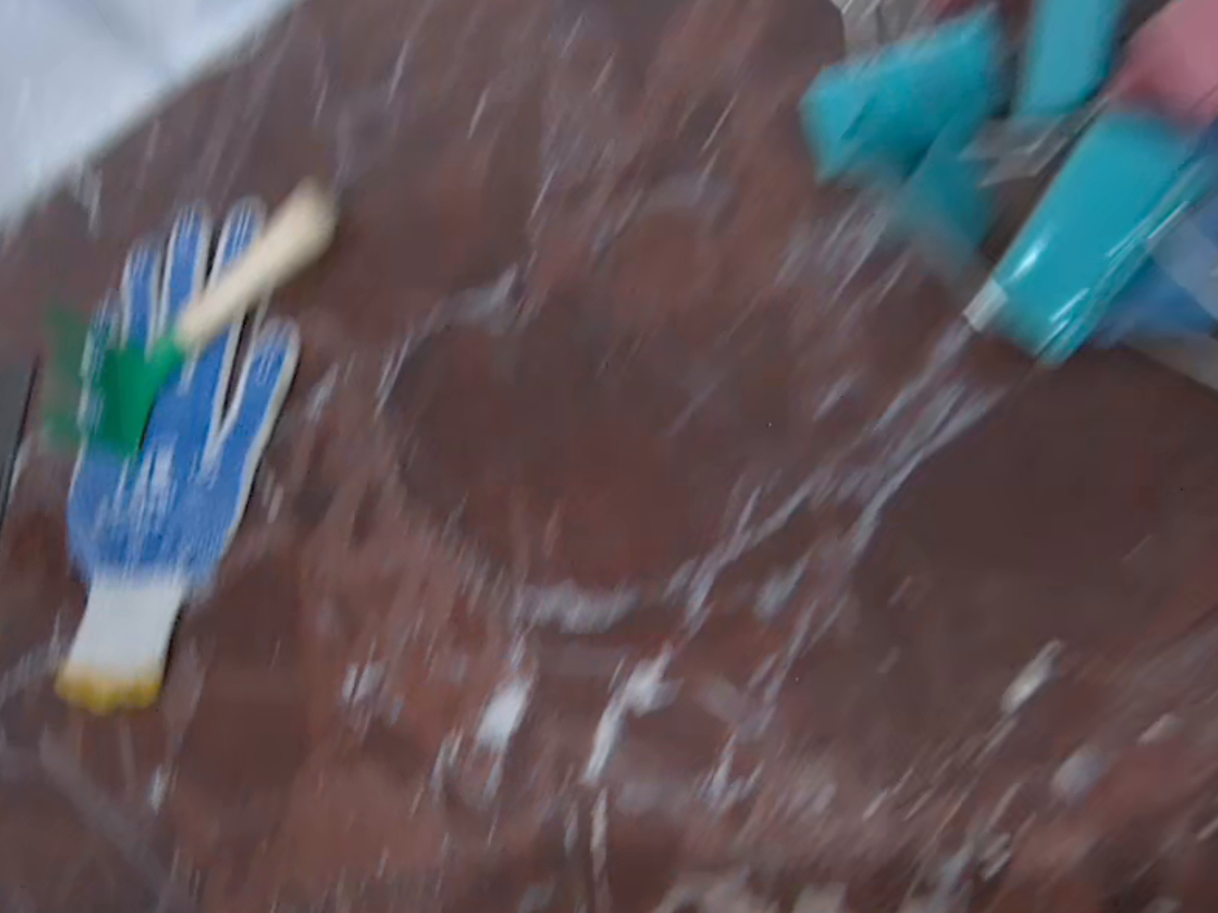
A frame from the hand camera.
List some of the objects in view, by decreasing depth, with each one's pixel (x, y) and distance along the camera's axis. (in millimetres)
- blue glove: [147, 531], 470 mm
- teal binder clip: [878, 115], 310 mm
- teal binder clip: [946, 209], 301 mm

